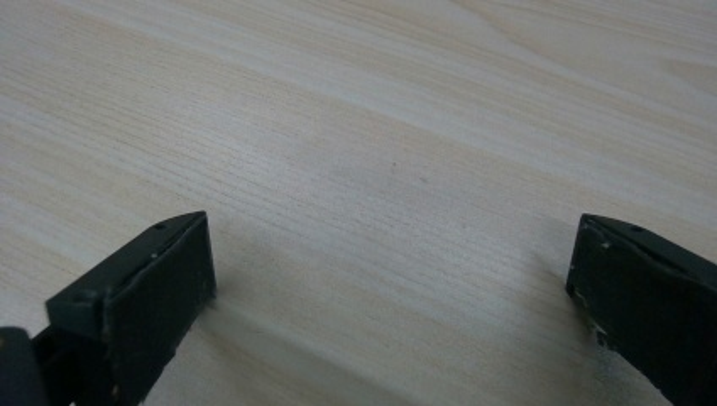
- the spot at pixel (156, 251) vs the spot at pixel (273, 354) farther: The spot at pixel (273, 354).
- the spot at pixel (420, 114) vs the spot at pixel (597, 257) nearer camera: The spot at pixel (597, 257).
- estimated depth of the spot at pixel (205, 369): 8.9 cm.
- the spot at pixel (251, 286) distance to camera: 9.8 cm.
- the spot at pixel (38, 266) distance from lens: 10.0 cm.
